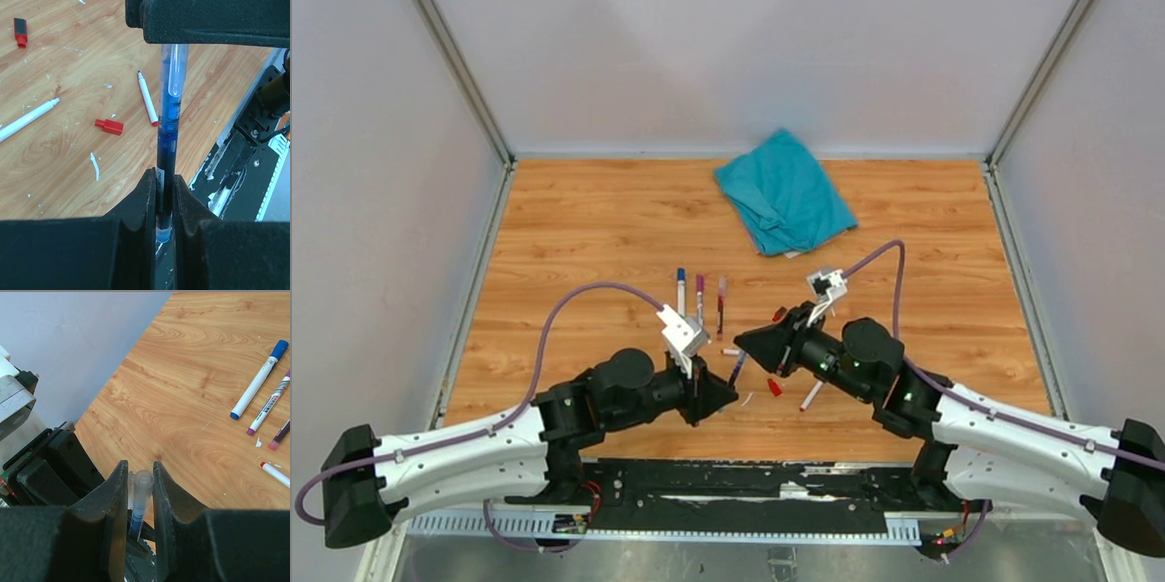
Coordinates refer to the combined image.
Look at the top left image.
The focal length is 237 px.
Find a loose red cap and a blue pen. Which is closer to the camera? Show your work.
Loose red cap: pixel (109, 126), depth ≈ 28.7 cm
Blue pen: pixel (167, 130), depth ≈ 10.9 cm
Comparison: 10.9 < 28.7
Closer to the camera: blue pen
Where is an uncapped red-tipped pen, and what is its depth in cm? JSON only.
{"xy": [148, 106], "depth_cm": 32.5}
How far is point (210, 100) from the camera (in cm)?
39.1
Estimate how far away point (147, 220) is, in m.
0.078
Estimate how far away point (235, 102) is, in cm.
41.5
